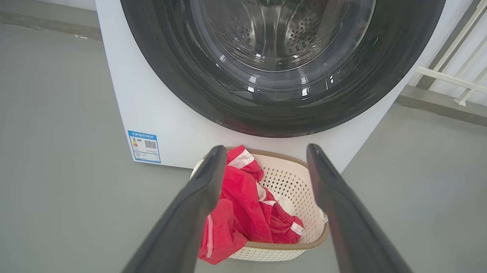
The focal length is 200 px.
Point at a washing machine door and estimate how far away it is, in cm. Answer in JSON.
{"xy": [282, 114], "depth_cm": 42.8}
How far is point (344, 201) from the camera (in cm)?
6.8
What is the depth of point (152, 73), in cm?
40.4
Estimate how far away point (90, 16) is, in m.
1.096
